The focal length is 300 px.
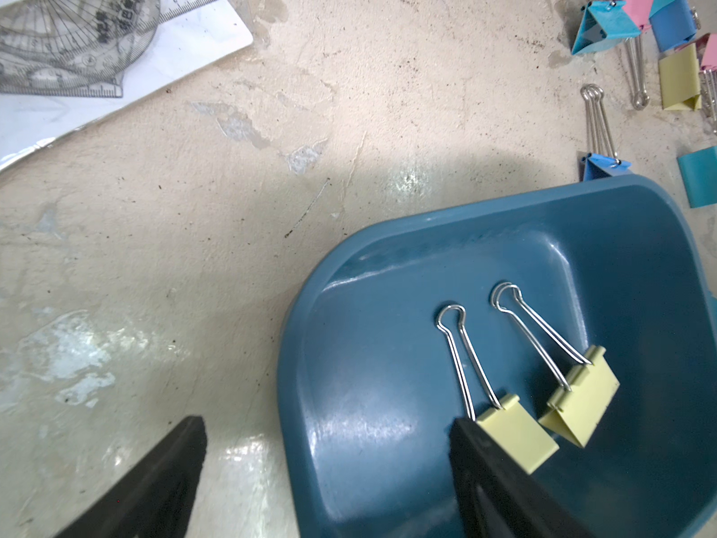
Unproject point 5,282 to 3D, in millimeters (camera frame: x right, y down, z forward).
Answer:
(-136, 5, 105)

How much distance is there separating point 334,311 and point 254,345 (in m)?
0.042

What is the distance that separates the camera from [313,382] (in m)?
0.149

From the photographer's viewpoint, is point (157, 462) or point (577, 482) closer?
point (157, 462)

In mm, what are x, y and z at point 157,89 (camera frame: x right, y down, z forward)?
(-93, -77, 130)

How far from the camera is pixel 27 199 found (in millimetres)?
109

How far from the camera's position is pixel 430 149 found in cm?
19.0

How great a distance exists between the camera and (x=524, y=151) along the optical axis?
0.223 m

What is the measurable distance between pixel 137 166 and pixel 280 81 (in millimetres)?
82

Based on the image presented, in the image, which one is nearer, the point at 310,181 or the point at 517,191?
the point at 310,181

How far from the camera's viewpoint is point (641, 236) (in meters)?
0.194

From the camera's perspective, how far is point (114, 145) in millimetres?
123

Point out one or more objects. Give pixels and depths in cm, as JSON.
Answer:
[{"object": "storage box", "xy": [357, 428], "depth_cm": 15.5}, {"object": "tabletop", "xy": [69, 354], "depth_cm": 11.1}]

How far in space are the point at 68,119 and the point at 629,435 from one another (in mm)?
338

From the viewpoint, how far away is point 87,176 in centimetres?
11.8

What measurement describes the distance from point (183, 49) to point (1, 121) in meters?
0.077

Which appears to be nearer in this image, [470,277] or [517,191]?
[470,277]

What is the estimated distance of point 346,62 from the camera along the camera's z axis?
0.172 meters
